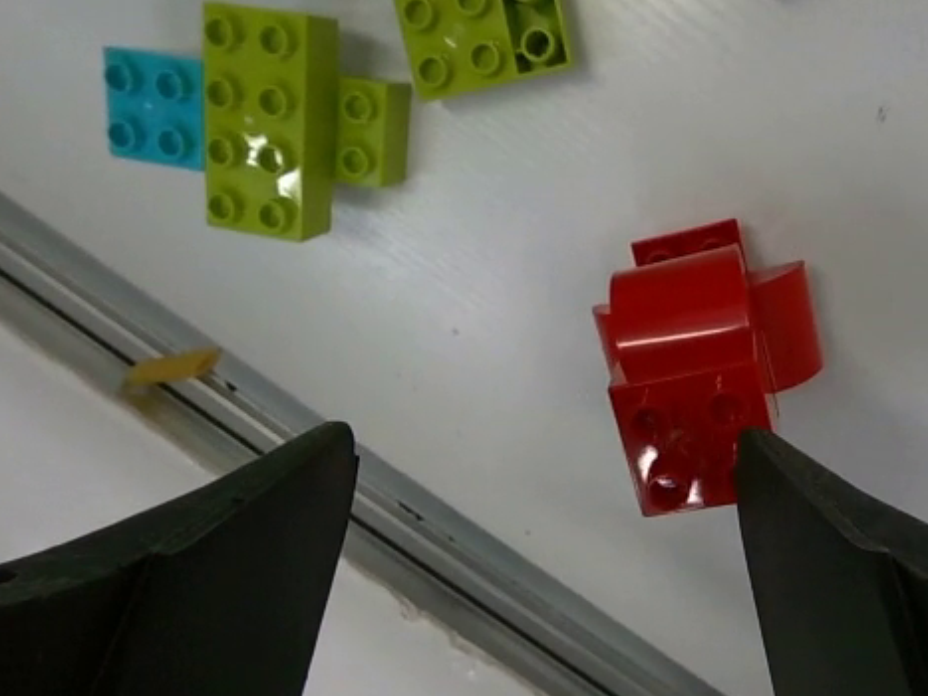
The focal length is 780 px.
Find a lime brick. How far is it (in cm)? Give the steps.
Position in the image: (485, 22)
Endpoints: (405, 47), (563, 7)
Size in pixels = √((563 - 405)² + (47 - 7)²) = 163 px
Real size ≈ 4.7 cm
Distance = focal length · real size / size in pixels = 780 · 4.7 / 163 = 22.5 cm
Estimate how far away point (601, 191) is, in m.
0.246
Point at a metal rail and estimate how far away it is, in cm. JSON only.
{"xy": [438, 547], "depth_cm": 30.0}
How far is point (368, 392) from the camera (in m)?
0.285
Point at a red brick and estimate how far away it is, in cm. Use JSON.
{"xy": [704, 366], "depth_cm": 16.2}
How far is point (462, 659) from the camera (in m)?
0.308
